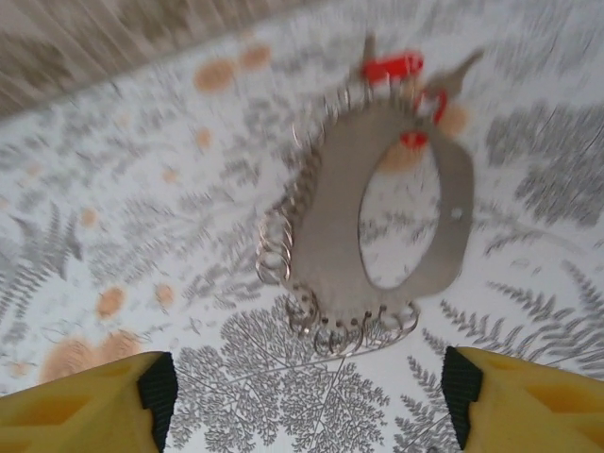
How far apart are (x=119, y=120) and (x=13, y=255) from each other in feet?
0.488

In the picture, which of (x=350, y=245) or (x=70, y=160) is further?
(x=70, y=160)

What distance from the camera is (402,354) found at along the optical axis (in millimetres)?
213

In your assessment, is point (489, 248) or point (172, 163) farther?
point (172, 163)

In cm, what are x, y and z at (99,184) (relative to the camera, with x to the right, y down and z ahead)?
(-17.9, -3.6, 31.9)

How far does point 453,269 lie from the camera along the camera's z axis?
0.731ft

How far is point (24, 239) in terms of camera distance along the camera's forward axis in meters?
0.317

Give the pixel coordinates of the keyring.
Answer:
(326, 212)

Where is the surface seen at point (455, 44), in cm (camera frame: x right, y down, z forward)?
(11.6, -14.0, 28.2)

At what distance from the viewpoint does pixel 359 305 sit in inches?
9.00

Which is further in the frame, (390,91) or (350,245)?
(390,91)

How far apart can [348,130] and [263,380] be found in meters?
0.184

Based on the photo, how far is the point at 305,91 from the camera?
0.987 ft

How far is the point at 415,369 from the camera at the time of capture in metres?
0.208

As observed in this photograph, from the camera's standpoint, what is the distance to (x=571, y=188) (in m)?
0.223

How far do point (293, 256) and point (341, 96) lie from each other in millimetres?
134

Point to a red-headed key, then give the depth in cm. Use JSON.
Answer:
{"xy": [392, 66], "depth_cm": 28.9}

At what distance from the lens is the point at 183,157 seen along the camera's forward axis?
30.6cm

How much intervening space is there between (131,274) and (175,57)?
21.9cm
